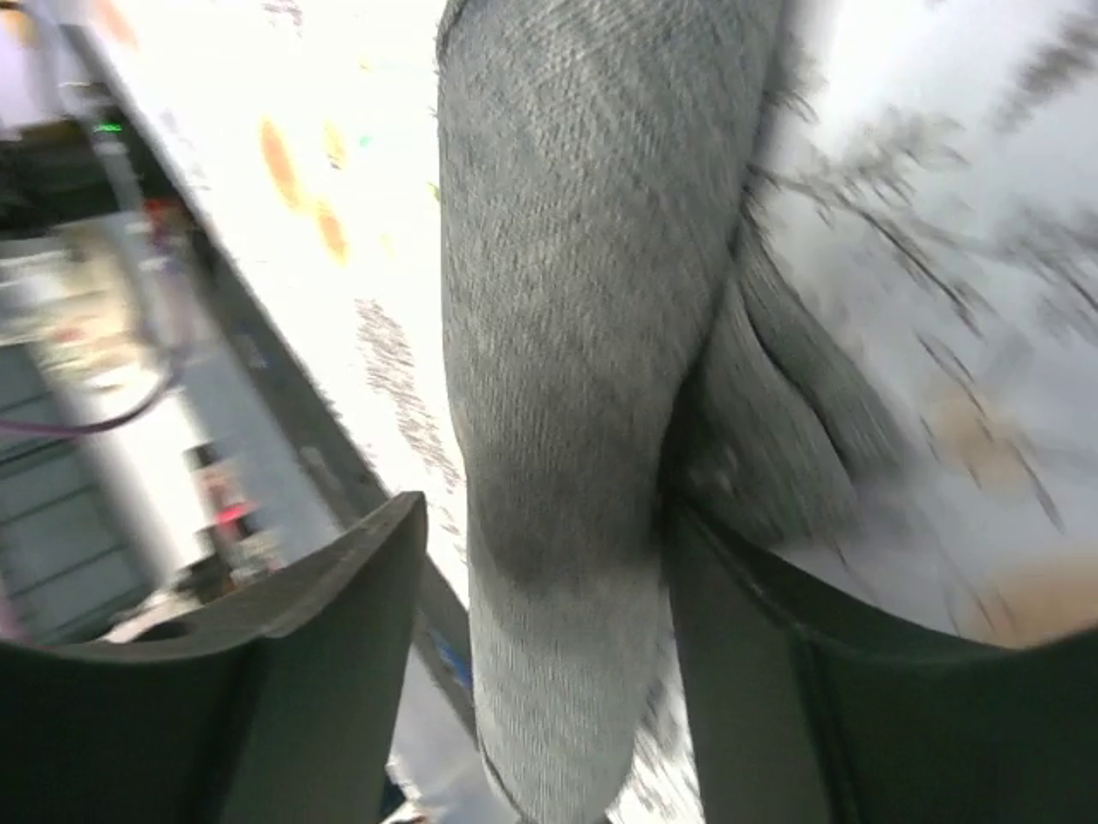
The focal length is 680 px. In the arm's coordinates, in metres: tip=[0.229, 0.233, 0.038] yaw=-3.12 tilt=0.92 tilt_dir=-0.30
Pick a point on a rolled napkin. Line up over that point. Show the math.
Rolled napkin: pixel (584, 345)
Where the gripper would land: (543, 506)
Gap right in the image ≈ 0.016 m
Gap up in the image ≈ 0.049 m
Image right, in the arm's axes = (cos(yaw), sin(yaw)) = (cos(-3.12), sin(-3.12)) = (-1.000, -0.022)
Image up, in the arm's axes = (-sin(yaw), cos(yaw)) = (0.022, -1.000)
Move = gap right * image right + gap up * image up = 0.016 * (-1.000, -0.022) + 0.049 * (0.022, -1.000) = (-0.015, -0.049) m
Target = tip + move = (0.229, 0.233) + (-0.015, -0.049) = (0.214, 0.184) m
Distance to move = sqrt((-0.015)^2 + (-0.049)^2) = 0.051 m
Lined up before the move (within 0.02 m)? 0.051 >= 0.02, so no
